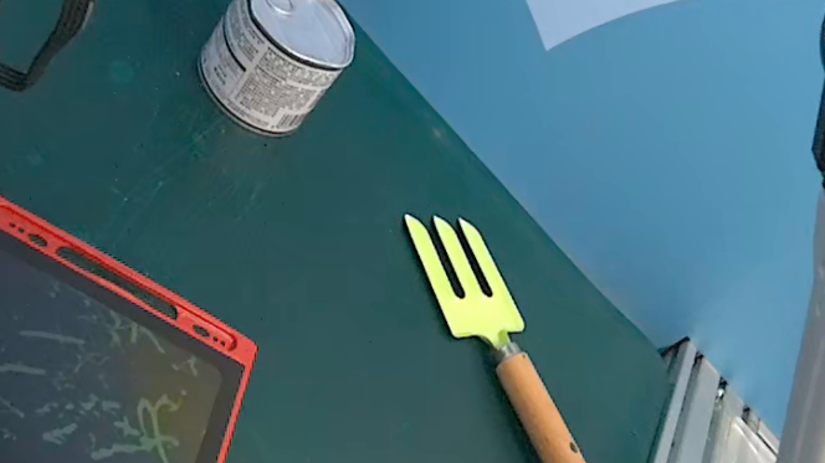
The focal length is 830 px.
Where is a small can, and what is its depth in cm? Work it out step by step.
Position in the image: (281, 41)
Edges: (226, 10), (324, 90)
Size in the image = sqrt((324 - 226)^2 + (90 - 10)^2) = 127 px
Physical size: about 6.7 cm
Distance = focal length * physical size / size in the image = 830 * 6.7 / 127 = 43.8 cm
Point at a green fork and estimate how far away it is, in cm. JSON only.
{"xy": [480, 310], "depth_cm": 52.5}
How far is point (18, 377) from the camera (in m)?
0.330
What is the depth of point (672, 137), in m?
0.613
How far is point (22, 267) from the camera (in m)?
0.355
